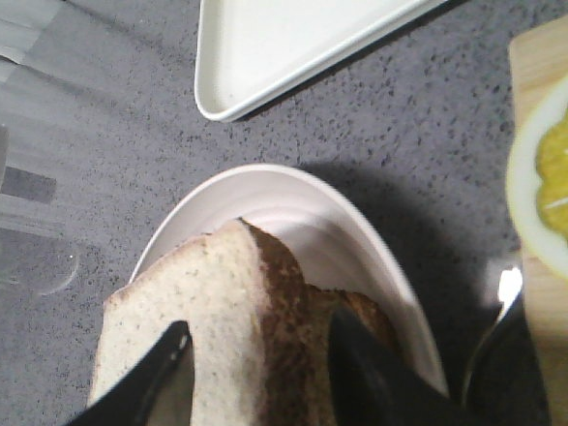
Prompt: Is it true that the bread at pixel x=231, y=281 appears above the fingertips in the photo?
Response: Yes.

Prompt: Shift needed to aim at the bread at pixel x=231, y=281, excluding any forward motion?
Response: Left: 0.011 m / up: 0.000 m.

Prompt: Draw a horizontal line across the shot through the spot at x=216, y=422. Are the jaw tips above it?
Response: Yes.

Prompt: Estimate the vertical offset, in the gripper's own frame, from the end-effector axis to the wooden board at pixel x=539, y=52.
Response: Up: 0.068 m.

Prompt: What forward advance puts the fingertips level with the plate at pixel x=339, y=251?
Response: 0.061 m.

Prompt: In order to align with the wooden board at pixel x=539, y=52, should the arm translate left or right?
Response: Right.

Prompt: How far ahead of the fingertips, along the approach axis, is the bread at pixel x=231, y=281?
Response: 0.036 m.

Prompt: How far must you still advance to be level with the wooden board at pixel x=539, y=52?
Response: 0.038 m.

